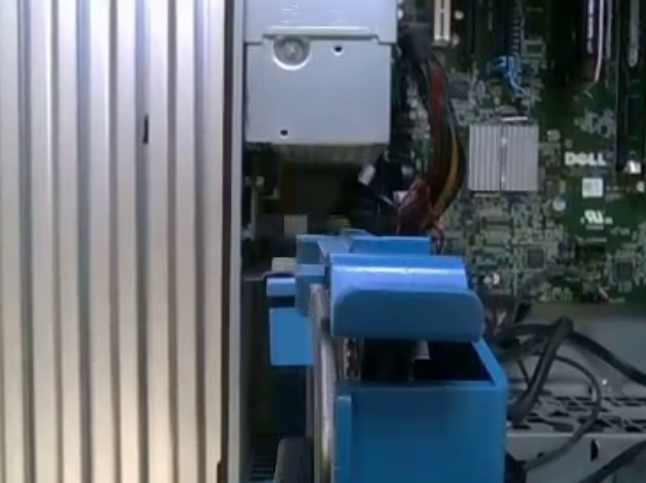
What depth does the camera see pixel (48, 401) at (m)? 0.460 m
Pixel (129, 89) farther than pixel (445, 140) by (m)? 0.082 m
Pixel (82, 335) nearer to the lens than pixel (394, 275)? no
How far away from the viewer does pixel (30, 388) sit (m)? 0.461 m
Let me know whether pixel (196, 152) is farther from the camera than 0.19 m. yes
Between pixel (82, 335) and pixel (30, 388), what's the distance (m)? 0.050 m
